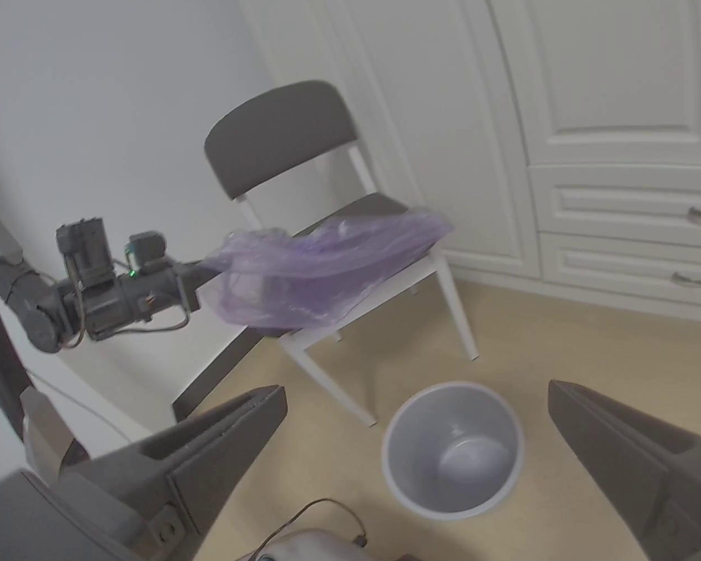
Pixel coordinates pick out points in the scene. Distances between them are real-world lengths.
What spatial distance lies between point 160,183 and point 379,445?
1107 millimetres

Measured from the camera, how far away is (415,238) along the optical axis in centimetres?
49.0

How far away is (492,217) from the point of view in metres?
0.684

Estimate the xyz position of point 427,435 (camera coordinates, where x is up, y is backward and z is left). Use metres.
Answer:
(-0.318, -0.542, -0.144)

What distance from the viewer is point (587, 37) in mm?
261

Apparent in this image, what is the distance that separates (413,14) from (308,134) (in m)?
0.387

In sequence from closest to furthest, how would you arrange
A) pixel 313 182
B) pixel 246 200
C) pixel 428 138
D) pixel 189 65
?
1. pixel 428 138
2. pixel 246 200
3. pixel 189 65
4. pixel 313 182

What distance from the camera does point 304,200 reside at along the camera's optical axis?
1.332 m

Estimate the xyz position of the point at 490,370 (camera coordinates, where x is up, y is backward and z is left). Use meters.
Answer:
(-0.248, -0.694, -0.360)

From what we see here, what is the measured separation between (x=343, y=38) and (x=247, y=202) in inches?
19.70

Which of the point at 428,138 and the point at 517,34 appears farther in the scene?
the point at 428,138

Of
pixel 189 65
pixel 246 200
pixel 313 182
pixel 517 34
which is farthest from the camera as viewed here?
pixel 313 182

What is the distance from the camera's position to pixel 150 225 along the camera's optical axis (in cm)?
94.9

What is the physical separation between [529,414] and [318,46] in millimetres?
1096

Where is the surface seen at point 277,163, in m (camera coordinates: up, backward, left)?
(0.297, -0.717, 0.197)

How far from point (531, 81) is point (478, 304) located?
0.673 metres

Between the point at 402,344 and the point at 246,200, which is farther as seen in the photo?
the point at 402,344

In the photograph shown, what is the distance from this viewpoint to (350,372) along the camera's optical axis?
93.5cm

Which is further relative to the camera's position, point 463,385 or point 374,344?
point 374,344

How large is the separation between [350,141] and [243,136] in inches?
11.10

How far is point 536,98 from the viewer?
40.1cm

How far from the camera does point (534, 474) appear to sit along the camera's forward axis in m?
0.463

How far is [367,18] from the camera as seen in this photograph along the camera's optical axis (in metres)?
0.508
